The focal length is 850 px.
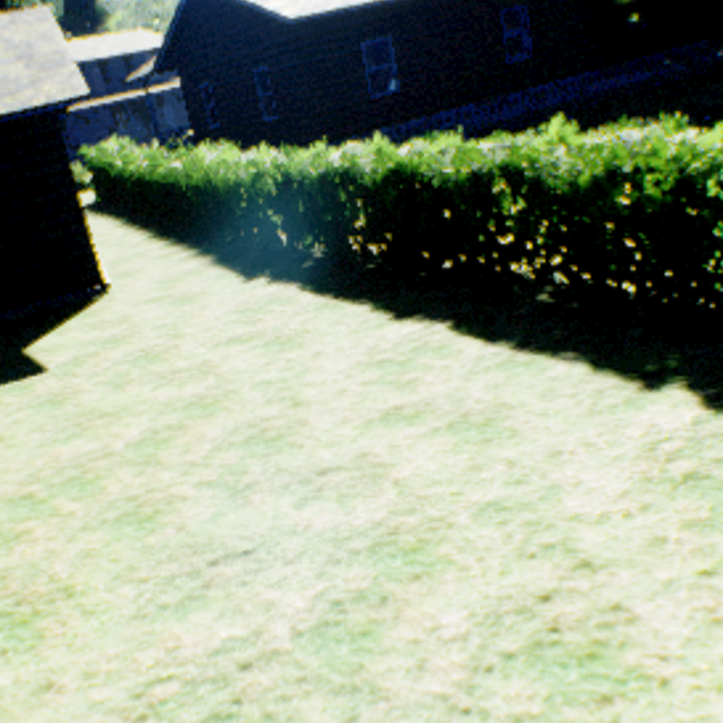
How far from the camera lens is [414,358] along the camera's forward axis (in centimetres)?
927

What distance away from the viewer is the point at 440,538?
228 inches

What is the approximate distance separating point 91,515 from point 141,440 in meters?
1.50

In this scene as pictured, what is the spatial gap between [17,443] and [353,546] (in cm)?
496

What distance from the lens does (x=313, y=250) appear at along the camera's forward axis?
16.0 m

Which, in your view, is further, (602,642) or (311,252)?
(311,252)

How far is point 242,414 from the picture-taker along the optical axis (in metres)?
8.66

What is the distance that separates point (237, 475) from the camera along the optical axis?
7304mm

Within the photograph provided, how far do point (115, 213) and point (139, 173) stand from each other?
392 cm

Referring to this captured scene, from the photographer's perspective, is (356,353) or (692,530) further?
(356,353)

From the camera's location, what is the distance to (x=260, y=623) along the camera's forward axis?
522 centimetres

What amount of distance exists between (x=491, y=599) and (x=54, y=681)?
2.69m

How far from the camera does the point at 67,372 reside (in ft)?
37.4

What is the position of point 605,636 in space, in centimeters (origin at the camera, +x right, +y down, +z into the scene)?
(126, 146, 464)

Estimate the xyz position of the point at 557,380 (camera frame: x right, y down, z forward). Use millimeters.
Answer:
(1741, 175, 8016)

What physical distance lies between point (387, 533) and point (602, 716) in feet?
7.01

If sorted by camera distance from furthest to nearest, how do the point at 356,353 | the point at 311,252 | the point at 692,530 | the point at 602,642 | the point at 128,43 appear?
the point at 128,43, the point at 311,252, the point at 356,353, the point at 692,530, the point at 602,642

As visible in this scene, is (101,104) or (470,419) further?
(101,104)

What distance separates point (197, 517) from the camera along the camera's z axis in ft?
21.9

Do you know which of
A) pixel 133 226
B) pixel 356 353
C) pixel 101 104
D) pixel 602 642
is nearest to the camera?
pixel 602 642

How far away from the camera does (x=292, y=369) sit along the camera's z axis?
970 centimetres

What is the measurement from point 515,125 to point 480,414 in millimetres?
22104

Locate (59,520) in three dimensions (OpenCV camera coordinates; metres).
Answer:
(-2.64, 1.38, 7.08)
